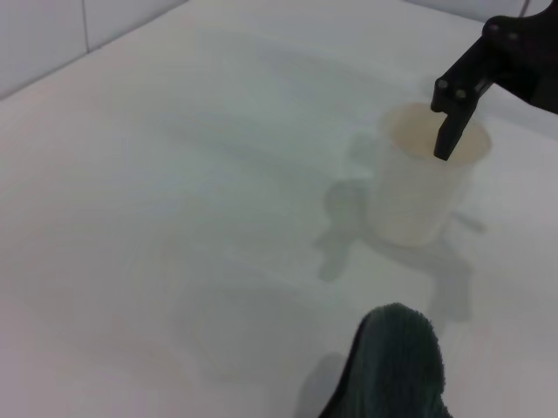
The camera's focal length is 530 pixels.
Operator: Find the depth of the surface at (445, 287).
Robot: 35.5 centimeters
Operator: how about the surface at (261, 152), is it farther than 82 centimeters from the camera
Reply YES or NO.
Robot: NO
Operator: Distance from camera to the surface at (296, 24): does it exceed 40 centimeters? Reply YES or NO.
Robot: YES
